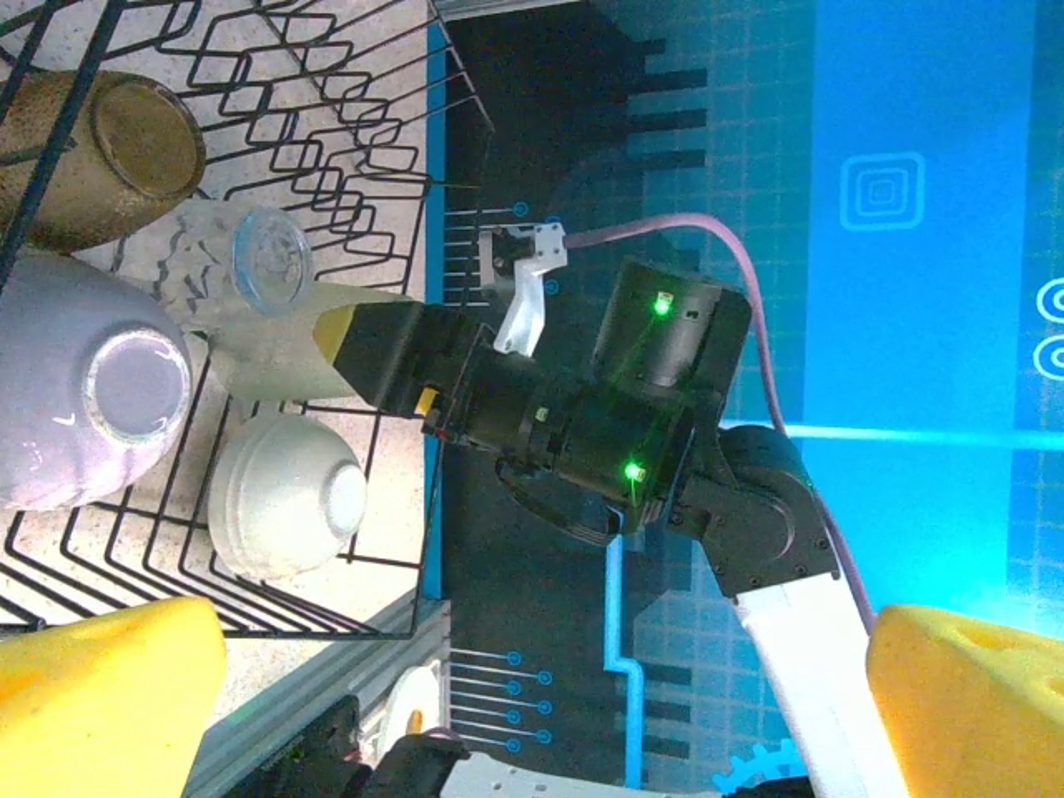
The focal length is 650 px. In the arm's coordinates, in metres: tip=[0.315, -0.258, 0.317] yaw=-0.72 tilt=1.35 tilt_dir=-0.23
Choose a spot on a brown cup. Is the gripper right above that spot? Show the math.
Brown cup: at (135, 158)
Going straight down, the gripper lands: left of the picture
Offset right in the picture ≈ 0.116 m
Offset up in the picture ≈ 0.131 m
Picture right, in the arm's axes = (cos(yaw), sin(yaw)) = (cos(-0.72), sin(-0.72)) = (0.752, -0.659)
Picture up, in the arm's axes = (-sin(yaw), cos(yaw)) = (0.659, 0.752)
Move = offset right × picture right + offset up × picture up = 0.116 × (0.752, -0.659) + 0.131 × (0.659, 0.752) = (0.174, 0.022) m
New position = tip + move = (0.315, -0.258) + (0.174, 0.022) = (0.489, -0.236) m
Distance to move = √(0.174² + 0.022²) = 0.175 m
Lined up (within 0.02 m)? 0.175 ≥ 0.02, so no
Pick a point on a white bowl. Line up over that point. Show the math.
White bowl: at (286, 502)
Going straight down, the gripper lands: left of the picture
Offset right in the picture ≈ 0.250 m
Offset up in the picture ≈ -0.030 m
Picture right, in the arm's axes = (cos(yaw), sin(yaw)) = (cos(-0.72), sin(-0.72)) = (0.752, -0.659)
Picture up, in the arm's axes = (-sin(yaw), cos(yaw)) = (0.659, 0.752)
Move = offset right × picture right + offset up × picture up = 0.250 × (0.752, -0.659) + (-0.030) × (0.659, 0.752) = (0.168, -0.187) m
New position = tip + move = (0.315, -0.258) + (0.168, -0.187) = (0.483, -0.445) m
Distance to move = √(0.168² + (-0.187)²) = 0.251 m
Lined up to begin with (within 0.02 m)? 0.251 ≥ 0.02, so no
